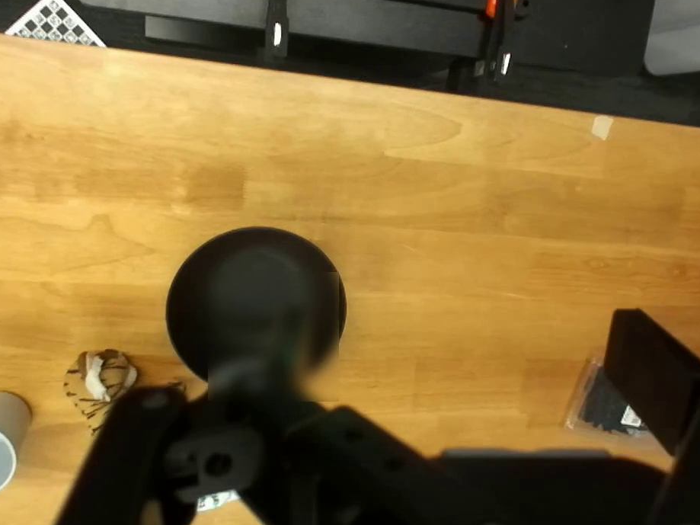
Report the point-to-point distance between the spot at <103, 228> and the bowl at <254, 253>. Report lengths in cm. Leave out the unit.

14.7

Distance, the spot at <675, 196> to the tiger toy at <98, 382>? Report lengths in cm. Leave out the unit.

68.0

Depth estimate for the tiger toy at <98, 382>, please. Report lengths in cm. Leave out the unit.

52.2

Between the spot at <509, 421> and the spot at <423, 97>, what's the distance? Report lengths in cm. Leave out the unit.

41.4

I'd like to know the distance between the spot at <192, 425> and the spot at <664, 196>. Report lengths in cm. Leave out the unit.

71.4

Depth order question: does the spot at <192, 425> come after the bowl at <254, 253> going away from the camera?

No.

